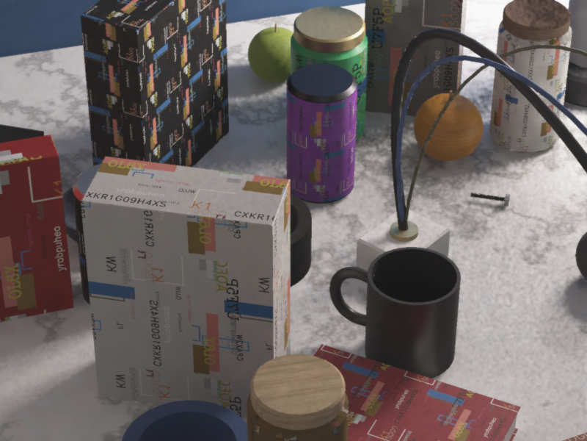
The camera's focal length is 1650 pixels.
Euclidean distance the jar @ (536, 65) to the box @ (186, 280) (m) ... 0.5
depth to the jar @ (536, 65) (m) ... 1.6
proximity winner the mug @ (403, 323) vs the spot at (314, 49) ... mug @ (403, 323)
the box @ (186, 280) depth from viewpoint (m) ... 1.3
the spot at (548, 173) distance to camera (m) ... 1.6
